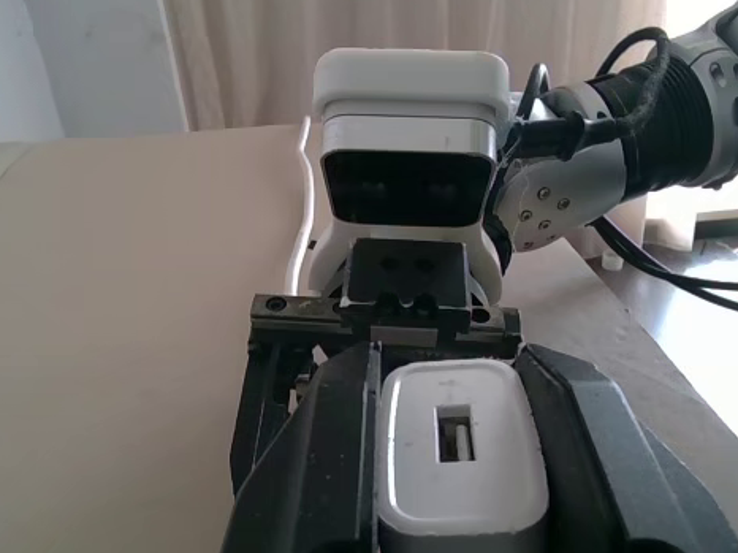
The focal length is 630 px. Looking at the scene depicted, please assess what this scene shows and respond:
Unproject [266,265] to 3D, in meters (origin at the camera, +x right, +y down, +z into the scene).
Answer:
(-0.060, -0.006, 0.372)

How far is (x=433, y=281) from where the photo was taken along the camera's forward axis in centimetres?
18.1

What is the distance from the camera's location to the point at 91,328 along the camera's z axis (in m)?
0.32

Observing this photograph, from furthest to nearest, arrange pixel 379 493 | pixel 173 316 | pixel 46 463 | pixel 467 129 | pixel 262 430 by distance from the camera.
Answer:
pixel 173 316
pixel 46 463
pixel 262 430
pixel 467 129
pixel 379 493

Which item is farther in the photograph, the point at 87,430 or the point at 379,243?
the point at 87,430

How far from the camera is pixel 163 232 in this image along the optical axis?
1.410 feet

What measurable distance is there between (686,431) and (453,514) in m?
0.19

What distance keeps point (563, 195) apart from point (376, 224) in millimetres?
117

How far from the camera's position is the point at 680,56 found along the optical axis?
267 millimetres

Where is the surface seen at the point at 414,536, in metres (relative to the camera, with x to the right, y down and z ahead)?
(0.005, 0.030, 0.069)

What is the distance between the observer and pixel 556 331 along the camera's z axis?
0.955 feet

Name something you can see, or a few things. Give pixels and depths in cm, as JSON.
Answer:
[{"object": "charger", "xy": [460, 466], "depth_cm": 7.7}]

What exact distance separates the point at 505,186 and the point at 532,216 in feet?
0.07

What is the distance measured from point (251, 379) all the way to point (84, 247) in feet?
0.92

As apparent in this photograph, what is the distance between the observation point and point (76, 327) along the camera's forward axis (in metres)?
0.32

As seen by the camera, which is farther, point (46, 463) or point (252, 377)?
point (46, 463)

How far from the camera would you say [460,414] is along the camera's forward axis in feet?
0.28

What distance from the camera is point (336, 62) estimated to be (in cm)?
14.7
